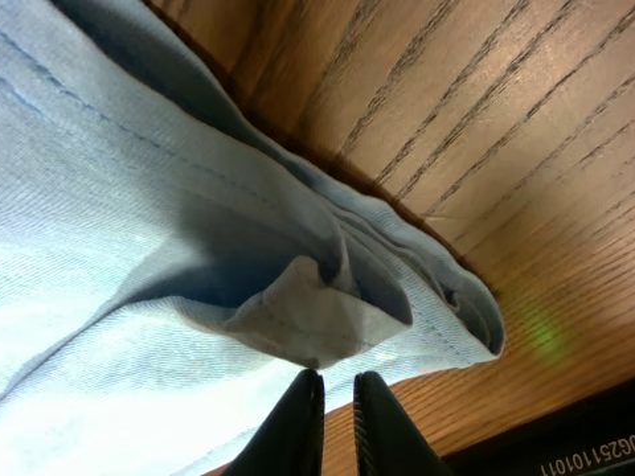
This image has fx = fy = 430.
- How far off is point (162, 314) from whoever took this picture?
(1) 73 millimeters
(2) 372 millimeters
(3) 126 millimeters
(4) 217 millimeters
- 3
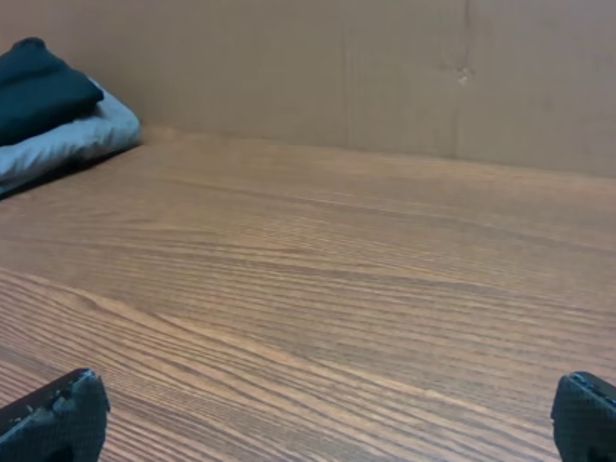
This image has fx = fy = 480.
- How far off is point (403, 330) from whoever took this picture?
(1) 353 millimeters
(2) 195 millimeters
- 1
